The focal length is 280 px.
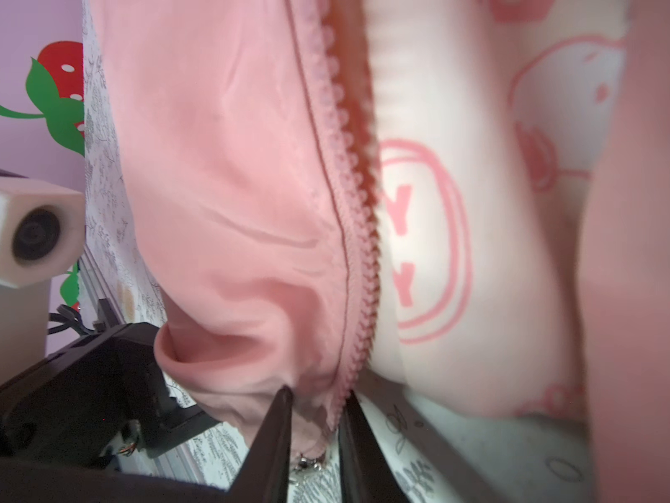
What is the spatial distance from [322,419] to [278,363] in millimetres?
27

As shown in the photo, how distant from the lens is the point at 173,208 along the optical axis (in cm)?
9.5

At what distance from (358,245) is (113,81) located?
0.381ft

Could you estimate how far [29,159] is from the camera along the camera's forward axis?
1.346ft

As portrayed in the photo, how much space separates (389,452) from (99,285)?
1.582ft

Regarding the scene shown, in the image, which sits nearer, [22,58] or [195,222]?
[195,222]

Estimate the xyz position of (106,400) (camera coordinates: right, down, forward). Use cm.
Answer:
(-10.8, 6.6, 12.6)

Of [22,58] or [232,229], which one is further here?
[22,58]

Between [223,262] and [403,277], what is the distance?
6.0 cm

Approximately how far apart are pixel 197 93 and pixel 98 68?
1.290 feet

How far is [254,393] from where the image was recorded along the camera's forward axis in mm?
96

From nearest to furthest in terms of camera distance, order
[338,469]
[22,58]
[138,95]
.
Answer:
[138,95] < [338,469] < [22,58]

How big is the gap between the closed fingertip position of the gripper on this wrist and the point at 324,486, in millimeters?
55

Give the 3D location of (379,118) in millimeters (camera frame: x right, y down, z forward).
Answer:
(8, -23, 53)

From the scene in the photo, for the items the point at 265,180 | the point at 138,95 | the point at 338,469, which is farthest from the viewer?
the point at 338,469

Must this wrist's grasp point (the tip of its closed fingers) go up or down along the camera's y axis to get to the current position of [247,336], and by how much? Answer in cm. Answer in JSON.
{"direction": "up", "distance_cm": 2.2}

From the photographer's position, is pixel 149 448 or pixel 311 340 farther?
pixel 149 448

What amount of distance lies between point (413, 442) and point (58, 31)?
25.25 inches

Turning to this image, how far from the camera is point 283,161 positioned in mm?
66

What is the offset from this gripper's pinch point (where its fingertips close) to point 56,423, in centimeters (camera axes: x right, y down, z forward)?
(-10.1, 1.4, 0.9)

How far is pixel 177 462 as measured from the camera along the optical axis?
9.46 inches

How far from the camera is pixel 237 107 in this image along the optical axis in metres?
0.067

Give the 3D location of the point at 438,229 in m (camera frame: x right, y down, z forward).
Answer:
(0.019, -0.004, 0.054)

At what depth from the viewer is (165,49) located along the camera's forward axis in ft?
0.267

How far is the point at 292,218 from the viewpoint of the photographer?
2.87 inches

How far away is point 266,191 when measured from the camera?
73 millimetres

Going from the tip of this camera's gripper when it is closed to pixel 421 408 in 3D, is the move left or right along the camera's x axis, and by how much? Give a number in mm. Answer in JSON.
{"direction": "right", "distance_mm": 35}
